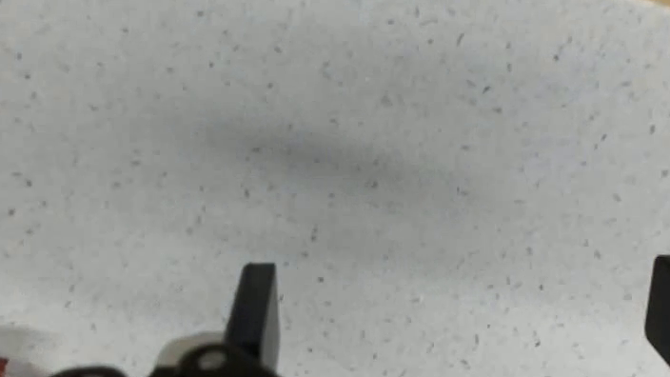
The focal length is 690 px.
What depth does the camera see point x=472, y=25 at? Round it. Answer: Approximately 23 centimeters.
What depth does the camera see point x=326, y=261 at? Round it. Answer: Approximately 26 centimeters.
What depth does the camera see point x=288, y=286 at? Round it. Answer: Approximately 26 centimeters.
What depth does the camera see point x=483, y=86 at? Round it. Answer: Approximately 23 centimeters.
